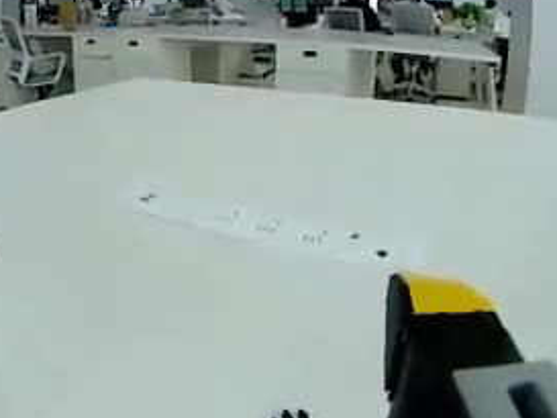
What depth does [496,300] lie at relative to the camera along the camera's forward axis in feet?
0.981

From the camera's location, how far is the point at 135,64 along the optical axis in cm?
251.3

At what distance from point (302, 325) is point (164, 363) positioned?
92 millimetres

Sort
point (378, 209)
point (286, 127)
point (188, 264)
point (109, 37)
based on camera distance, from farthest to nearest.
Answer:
point (109, 37) > point (286, 127) > point (378, 209) > point (188, 264)

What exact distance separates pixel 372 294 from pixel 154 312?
154 mm

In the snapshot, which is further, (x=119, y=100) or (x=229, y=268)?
(x=119, y=100)

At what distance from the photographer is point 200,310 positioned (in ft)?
0.924

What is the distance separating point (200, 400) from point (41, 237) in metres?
0.219

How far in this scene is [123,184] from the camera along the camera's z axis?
1.523ft

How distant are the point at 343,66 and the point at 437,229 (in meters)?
1.872

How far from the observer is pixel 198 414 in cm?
20.2

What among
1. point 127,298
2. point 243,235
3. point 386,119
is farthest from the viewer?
point 386,119

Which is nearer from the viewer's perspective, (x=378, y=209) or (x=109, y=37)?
(x=378, y=209)

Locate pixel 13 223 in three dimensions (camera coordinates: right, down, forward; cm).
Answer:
(-24.0, 2.5, 34.5)

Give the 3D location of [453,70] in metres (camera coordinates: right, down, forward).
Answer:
(1.548, -1.067, 3.335)

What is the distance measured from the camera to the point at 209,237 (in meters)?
0.377

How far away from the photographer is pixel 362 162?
58.4 centimetres

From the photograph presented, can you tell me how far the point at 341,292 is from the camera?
0.313 m

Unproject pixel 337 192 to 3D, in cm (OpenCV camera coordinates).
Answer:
(6.7, -1.7, 48.7)

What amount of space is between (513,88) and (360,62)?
45.73 inches

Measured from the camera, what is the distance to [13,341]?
21.8 cm

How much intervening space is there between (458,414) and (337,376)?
0.550 ft

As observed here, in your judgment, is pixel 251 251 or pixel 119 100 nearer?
pixel 251 251
